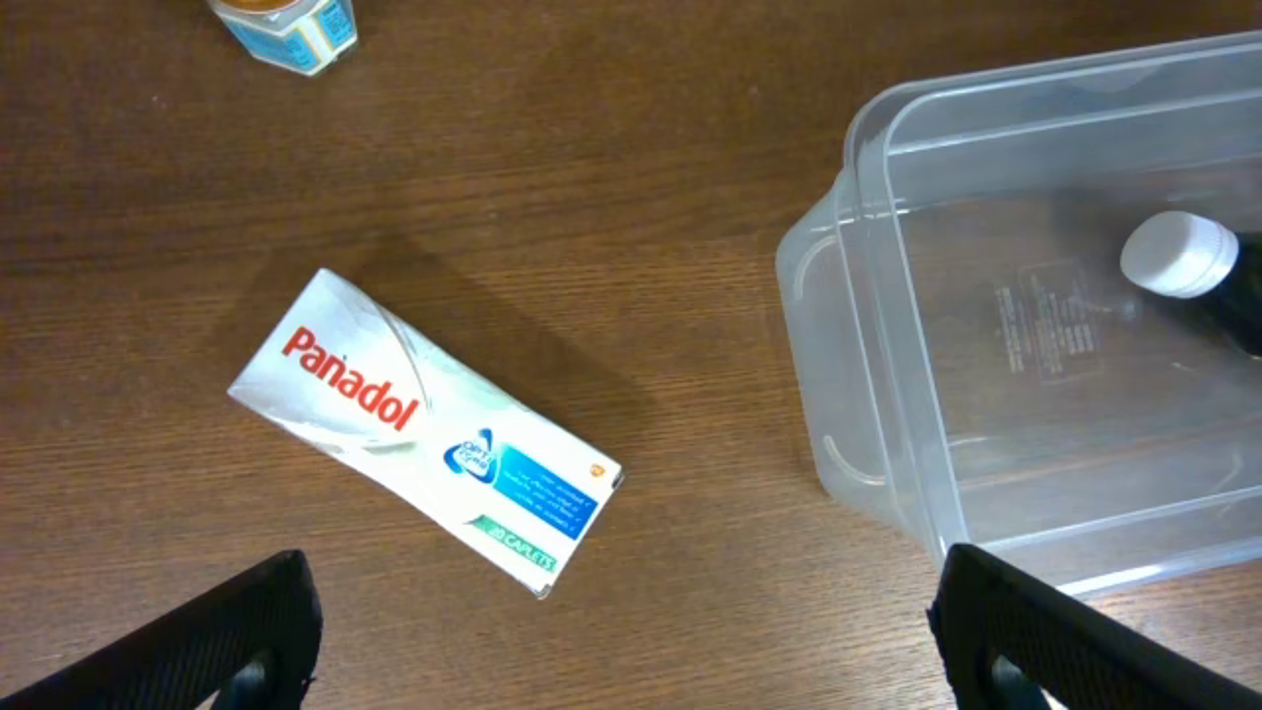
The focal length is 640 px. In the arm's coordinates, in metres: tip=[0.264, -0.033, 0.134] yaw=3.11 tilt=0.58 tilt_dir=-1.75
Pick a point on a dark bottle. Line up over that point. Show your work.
Dark bottle: pixel (1190, 259)
Spot straight below the gripper: (596, 500)
Gap right in the picture ≈ 0.220 m
Gap up in the picture ≈ 0.087 m
Picture right, in the arm's axes = (cos(yaw), sin(yaw)) = (cos(3.11), sin(3.11)) = (-1.000, 0.032)
Picture up, in the arm's axes = (-sin(yaw), cos(yaw)) = (-0.032, -1.000)
Move = gap right × picture right + gap up × picture up = 0.220 × (-1.000, 0.032) + 0.087 × (-0.032, -1.000) = (-0.223, -0.080) m
New position = tip + move = (0.264, -0.033) + (-0.223, -0.080) = (0.041, -0.113) m
Distance to move = √((-0.223)² + (-0.080)²) = 0.237 m
Lined up before the move (within 0.02 m)? 0.237 ≥ 0.02, so no
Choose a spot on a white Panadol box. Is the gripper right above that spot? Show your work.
White Panadol box: pixel (348, 377)
Spot straight below the gripper: (596, 500)
Gap right in the picture ≈ -0.080 m
Gap up in the picture ≈ 0.038 m
Picture right, in the arm's axes = (cos(yaw), sin(yaw)) = (cos(3.11), sin(3.11)) = (-1.000, 0.032)
Picture up, in the arm's axes = (-sin(yaw), cos(yaw)) = (-0.032, -1.000)
Move = gap right × picture right + gap up × picture up = -0.080 × (-1.000, 0.032) + 0.038 × (-0.032, -1.000) = (0.079, -0.041) m
New position = tip + move = (0.264, -0.033) + (0.079, -0.041) = (0.343, -0.074) m
Distance to move = √(0.079² + (-0.041)²) = 0.089 m
Lined up (within 0.02 m)? 0.089 ≥ 0.02, so no
